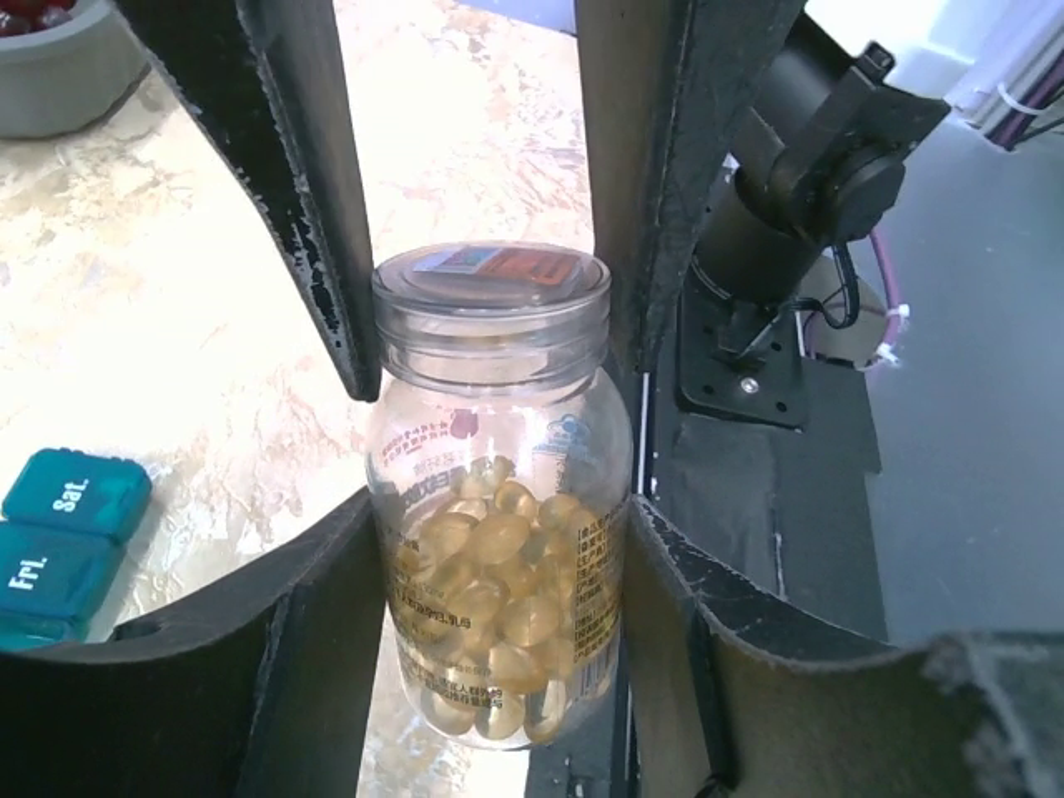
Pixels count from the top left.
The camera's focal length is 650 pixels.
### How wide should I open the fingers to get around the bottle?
about 0.046 m

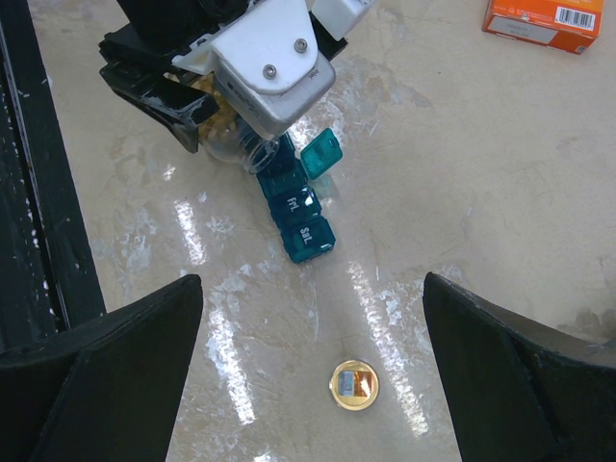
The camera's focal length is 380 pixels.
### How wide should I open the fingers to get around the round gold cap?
about 0.037 m

